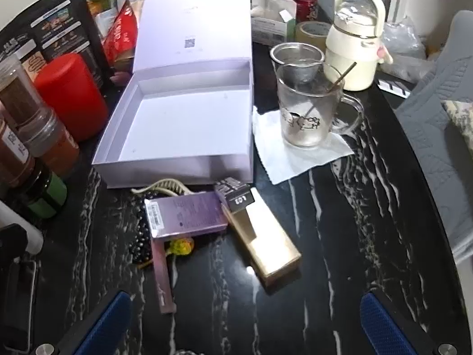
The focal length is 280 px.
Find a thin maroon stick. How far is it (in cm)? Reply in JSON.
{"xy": [164, 277], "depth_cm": 29.7}
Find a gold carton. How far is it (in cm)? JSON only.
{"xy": [263, 240], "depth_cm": 28.8}
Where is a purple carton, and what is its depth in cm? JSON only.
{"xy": [185, 213], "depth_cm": 31.4}
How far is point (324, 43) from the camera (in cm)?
48.9
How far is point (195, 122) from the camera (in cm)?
43.3
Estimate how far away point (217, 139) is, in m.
0.409
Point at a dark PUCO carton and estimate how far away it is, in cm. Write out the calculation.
Pixel: (235, 191)
Endpoints: (220, 201), (250, 185)
Apparent span = sqrt((250 - 220)**2 + (201 - 185)**2) = 34 px
Real span ~ 3.1 cm
Depth = focal length * real span / apparent span = 280 * 3.1 / 34 = 25.5 cm
